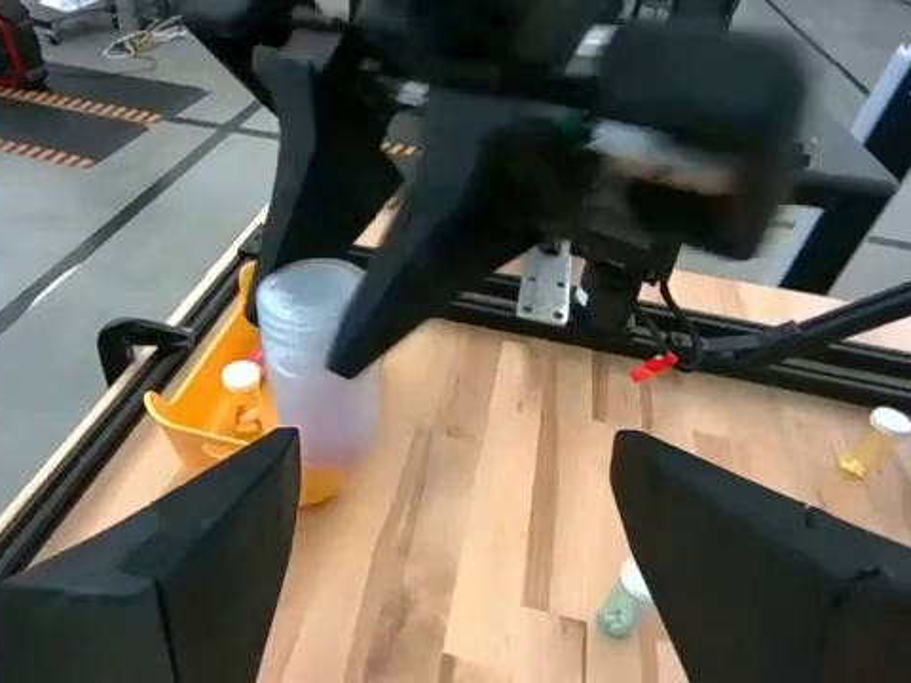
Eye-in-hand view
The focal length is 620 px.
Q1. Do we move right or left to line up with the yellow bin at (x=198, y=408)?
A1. left

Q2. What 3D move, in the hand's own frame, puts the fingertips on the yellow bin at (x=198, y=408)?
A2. left 16.9 cm; down 15.0 cm; forward 32.9 cm

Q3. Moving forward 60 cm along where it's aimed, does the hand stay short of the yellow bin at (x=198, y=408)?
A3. no

